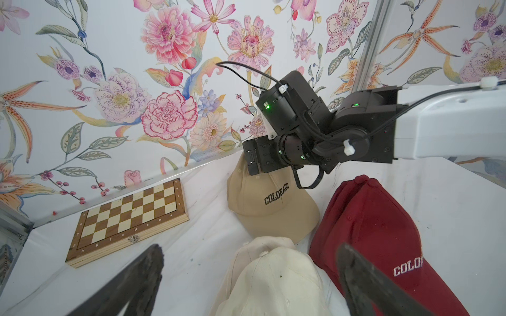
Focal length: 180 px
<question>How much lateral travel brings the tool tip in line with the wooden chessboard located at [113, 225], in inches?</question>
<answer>Left by 12.2in.</answer>
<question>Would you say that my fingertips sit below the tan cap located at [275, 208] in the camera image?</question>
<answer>Yes.</answer>
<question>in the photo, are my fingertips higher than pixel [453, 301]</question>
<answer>Yes.</answer>
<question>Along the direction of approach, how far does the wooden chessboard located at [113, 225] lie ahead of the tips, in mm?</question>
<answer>~228mm.</answer>
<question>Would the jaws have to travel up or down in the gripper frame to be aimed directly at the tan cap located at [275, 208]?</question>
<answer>Down.</answer>
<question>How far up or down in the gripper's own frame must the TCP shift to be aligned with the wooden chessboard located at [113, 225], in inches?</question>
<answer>Down by 9.0in.</answer>
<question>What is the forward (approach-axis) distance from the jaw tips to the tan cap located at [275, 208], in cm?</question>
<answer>~25.9cm.</answer>
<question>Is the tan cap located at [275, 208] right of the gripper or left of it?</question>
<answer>Right.</answer>
